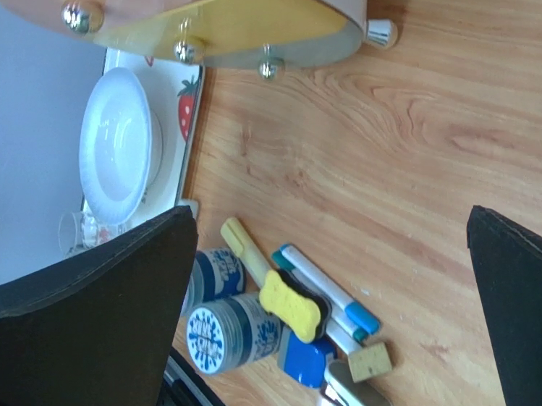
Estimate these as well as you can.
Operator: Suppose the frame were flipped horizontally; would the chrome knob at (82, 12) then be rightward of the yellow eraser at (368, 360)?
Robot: Yes.
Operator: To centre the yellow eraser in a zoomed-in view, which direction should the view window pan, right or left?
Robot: Right.
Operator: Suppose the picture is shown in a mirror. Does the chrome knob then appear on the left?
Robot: No.
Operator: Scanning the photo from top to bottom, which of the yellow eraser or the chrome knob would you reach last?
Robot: The yellow eraser.
